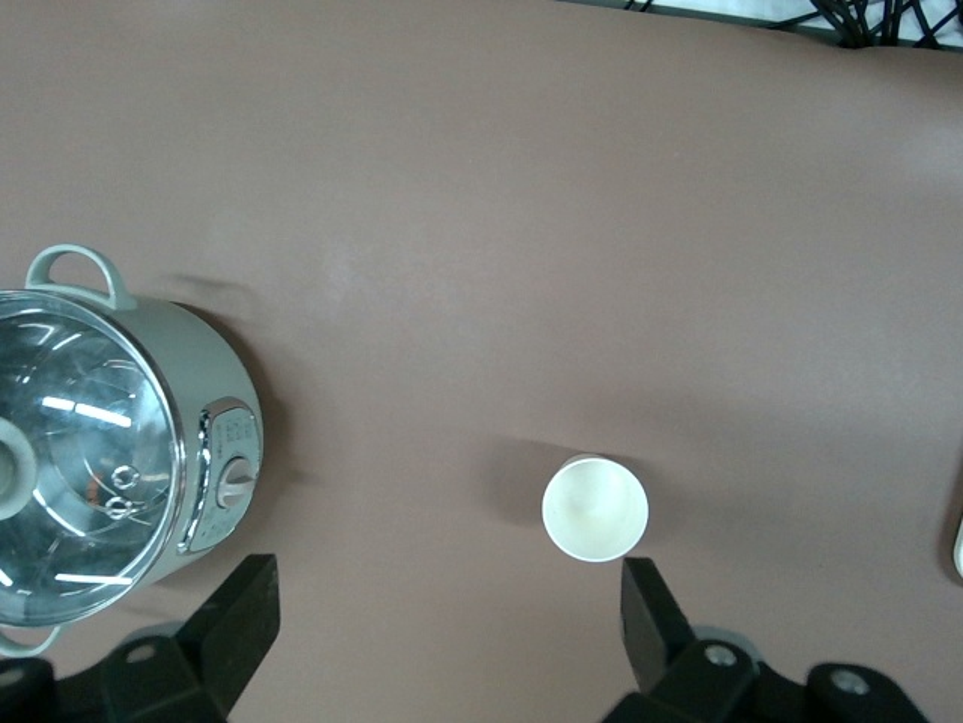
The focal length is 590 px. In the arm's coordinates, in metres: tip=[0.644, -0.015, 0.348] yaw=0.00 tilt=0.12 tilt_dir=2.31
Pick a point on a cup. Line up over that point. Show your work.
Cup: at (593, 503)
Spot straight below the gripper: (509, 438)
Error right in the image ≈ 0.068 m
Error up in the image ≈ -0.043 m
Image right, in the arm's axes = (cos(yaw), sin(yaw)) = (cos(0.00), sin(0.00)) = (1.000, 0.000)
Image up, in the arm's axes = (-sin(yaw), cos(yaw)) = (0.000, 1.000)
Move = error right * image right + error up * image up = 0.068 * (1.000, 0.000) + (-0.043) * (0.000, 1.000) = (0.068, -0.043) m
Goal = tip + move = (0.644, -0.015) + (0.068, -0.043) = (0.712, -0.058) m
Distance to move = sqrt(0.068^2 + (-0.043)^2) = 0.080 m
Lined up to begin with (within 0.02 m)? 0.080 >= 0.02, so no
